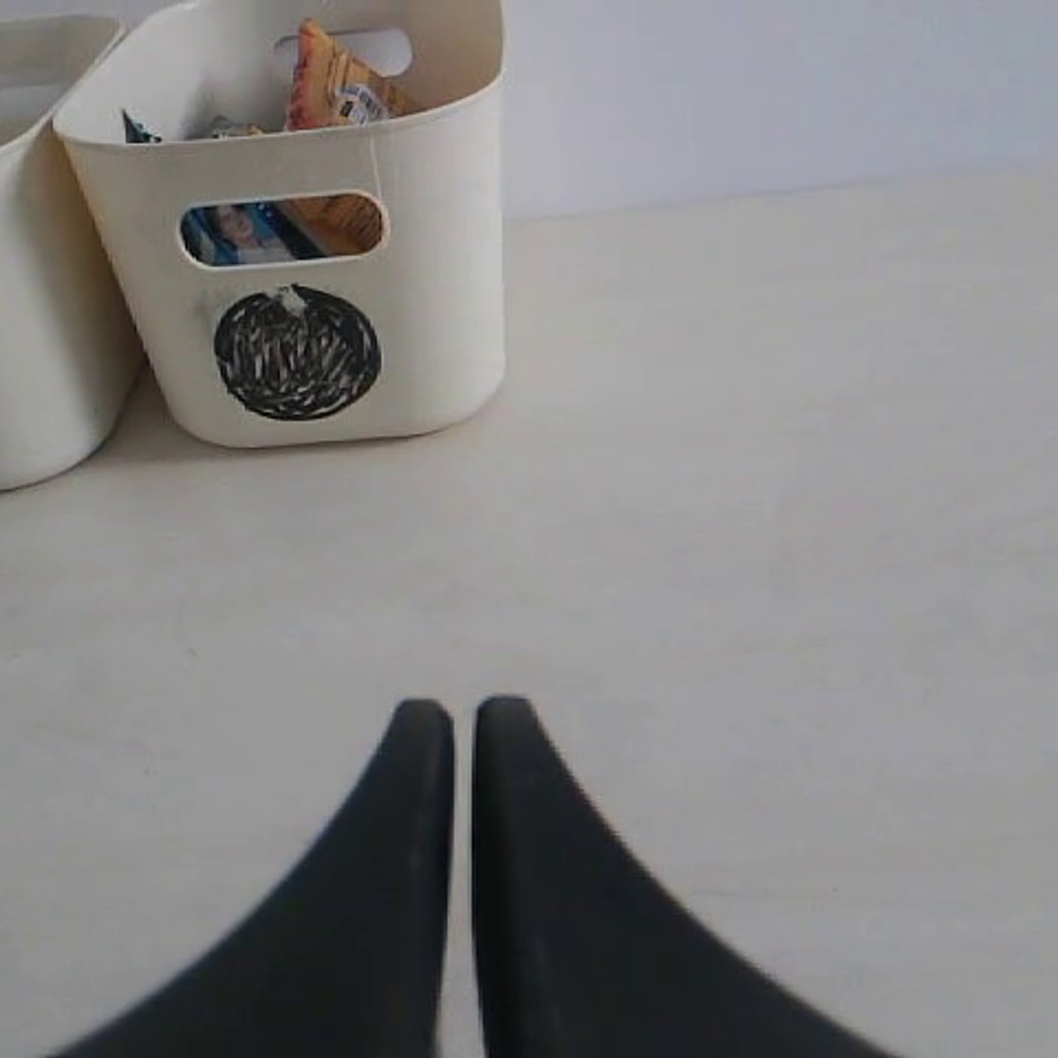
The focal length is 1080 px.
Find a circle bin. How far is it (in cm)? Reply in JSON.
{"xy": [413, 309], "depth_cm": 43.9}
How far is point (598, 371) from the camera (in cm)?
51.5
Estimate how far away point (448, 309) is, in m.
0.445
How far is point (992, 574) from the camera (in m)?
0.380
